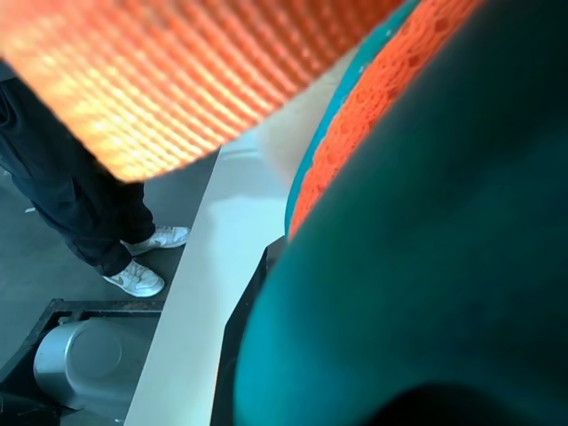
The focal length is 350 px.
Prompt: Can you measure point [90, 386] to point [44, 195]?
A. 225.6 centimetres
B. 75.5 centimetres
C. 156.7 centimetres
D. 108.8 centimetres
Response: B

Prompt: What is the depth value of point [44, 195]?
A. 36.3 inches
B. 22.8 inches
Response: A

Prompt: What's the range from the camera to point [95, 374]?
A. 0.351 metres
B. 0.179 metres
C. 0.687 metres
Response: A

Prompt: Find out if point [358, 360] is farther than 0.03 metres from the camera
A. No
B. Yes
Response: B

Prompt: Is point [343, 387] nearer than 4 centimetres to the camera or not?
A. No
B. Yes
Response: A

